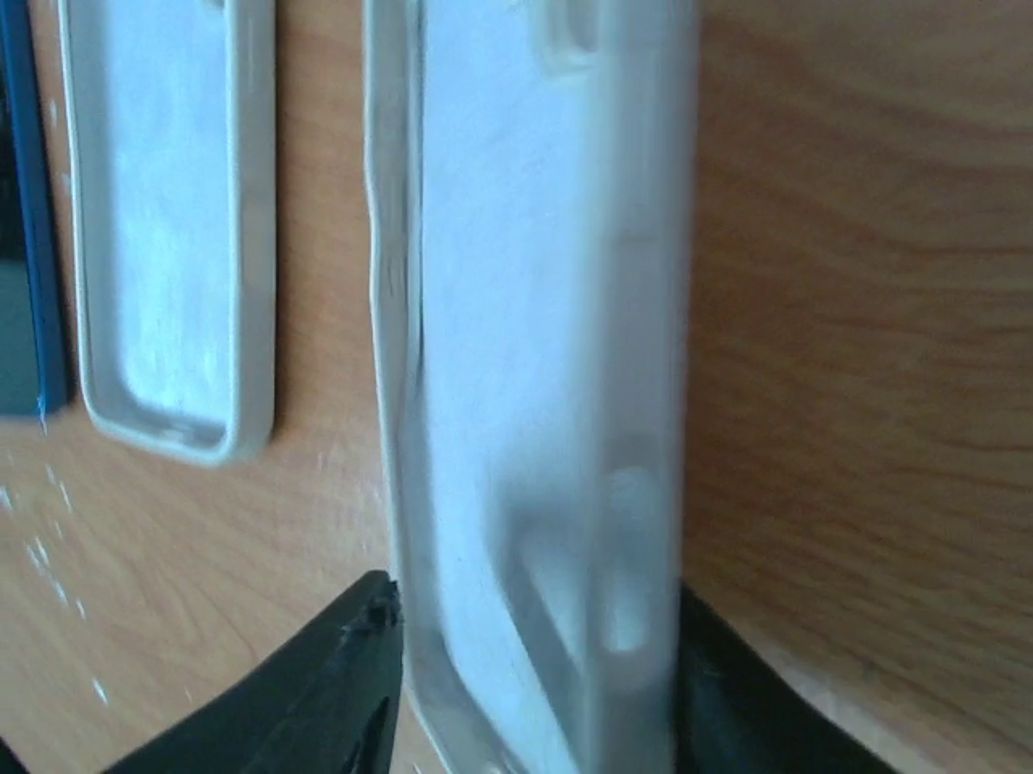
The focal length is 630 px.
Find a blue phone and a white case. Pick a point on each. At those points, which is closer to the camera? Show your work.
Blue phone: pixel (34, 358), depth ≈ 20.6 cm
White case: pixel (533, 121), depth ≈ 10.5 cm
Comparison: 10.5 < 20.6
Closer to the camera: white case
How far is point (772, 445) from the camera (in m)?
0.097
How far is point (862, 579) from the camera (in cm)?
9.2
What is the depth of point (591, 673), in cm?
9.3
